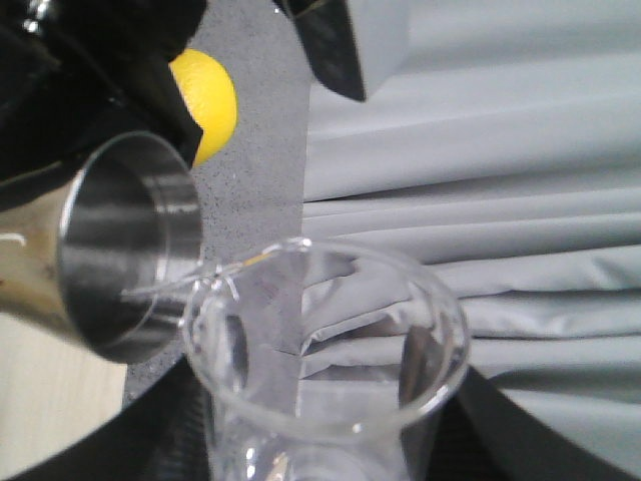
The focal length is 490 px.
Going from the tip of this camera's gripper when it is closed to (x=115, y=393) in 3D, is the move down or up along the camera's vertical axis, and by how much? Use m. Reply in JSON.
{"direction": "down", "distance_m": 0.060}

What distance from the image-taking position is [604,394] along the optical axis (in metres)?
0.499

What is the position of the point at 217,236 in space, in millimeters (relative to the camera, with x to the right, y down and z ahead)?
(-95, 6, 435)

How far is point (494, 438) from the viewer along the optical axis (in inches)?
2.79

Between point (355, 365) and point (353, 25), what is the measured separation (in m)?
0.077

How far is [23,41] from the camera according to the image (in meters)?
0.102

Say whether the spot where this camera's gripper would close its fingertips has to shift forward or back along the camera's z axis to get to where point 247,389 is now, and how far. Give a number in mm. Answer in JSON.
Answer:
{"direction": "back", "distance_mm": 27}

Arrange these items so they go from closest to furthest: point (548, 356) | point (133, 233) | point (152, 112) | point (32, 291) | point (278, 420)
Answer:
point (278, 420), point (32, 291), point (133, 233), point (152, 112), point (548, 356)

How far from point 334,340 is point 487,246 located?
0.487 metres

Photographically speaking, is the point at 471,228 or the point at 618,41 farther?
the point at 618,41

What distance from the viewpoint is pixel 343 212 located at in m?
0.645

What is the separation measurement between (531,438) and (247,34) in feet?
1.706

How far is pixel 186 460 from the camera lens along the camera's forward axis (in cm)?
7.9

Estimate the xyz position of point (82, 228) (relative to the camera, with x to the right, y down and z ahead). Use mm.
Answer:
(-51, 0, 104)

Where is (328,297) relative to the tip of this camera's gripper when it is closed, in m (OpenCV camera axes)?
(0.000, -0.015, 0.002)

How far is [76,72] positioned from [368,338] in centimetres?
9.4

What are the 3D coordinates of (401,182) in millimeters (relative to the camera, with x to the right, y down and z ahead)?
(100, -61, 638)

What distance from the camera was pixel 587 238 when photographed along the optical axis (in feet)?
1.756

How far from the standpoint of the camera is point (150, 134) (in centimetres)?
10.7

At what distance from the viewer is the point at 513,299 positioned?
53.4cm

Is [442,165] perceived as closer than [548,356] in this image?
No

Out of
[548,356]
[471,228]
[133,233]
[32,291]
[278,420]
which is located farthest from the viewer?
[471,228]

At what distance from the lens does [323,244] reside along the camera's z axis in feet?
0.383

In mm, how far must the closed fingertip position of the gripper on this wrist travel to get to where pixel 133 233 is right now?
56

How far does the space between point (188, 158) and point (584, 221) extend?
0.480m

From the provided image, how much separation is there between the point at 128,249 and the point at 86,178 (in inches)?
0.84

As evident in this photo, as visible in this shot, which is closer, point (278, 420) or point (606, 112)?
point (278, 420)
